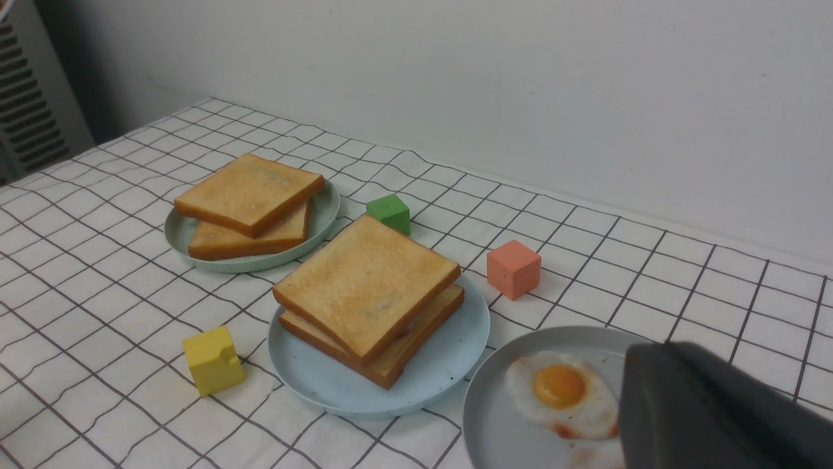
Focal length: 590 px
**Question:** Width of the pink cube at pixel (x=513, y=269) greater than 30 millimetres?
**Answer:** yes

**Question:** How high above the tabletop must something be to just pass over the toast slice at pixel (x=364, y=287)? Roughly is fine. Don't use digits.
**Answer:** fifty-seven millimetres

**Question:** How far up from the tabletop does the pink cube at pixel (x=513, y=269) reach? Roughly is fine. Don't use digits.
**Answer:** thirty-five millimetres

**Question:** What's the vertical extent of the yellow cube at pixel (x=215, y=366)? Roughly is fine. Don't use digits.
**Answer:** thirty-four millimetres

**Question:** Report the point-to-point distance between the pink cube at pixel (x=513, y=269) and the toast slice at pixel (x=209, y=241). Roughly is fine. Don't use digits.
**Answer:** three hundred thirteen millimetres

